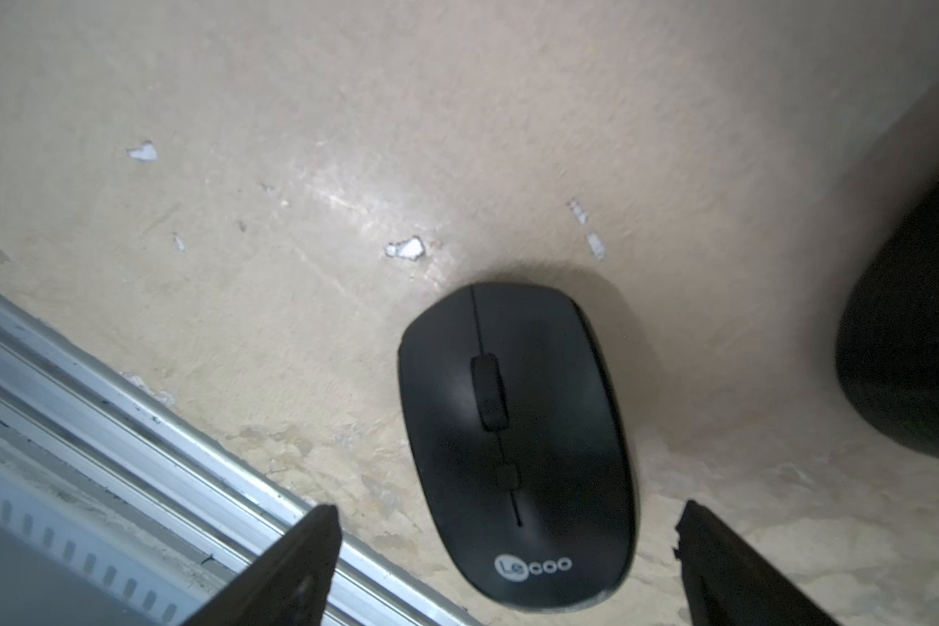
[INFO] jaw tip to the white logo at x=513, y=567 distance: 0.011 metres
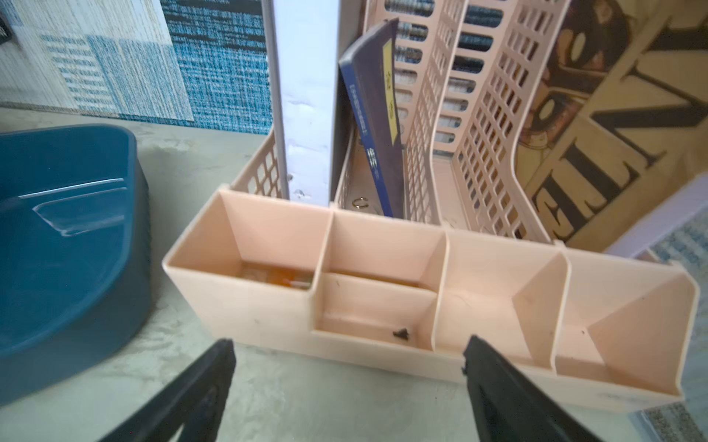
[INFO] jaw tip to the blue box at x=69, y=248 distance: 0.310 metres
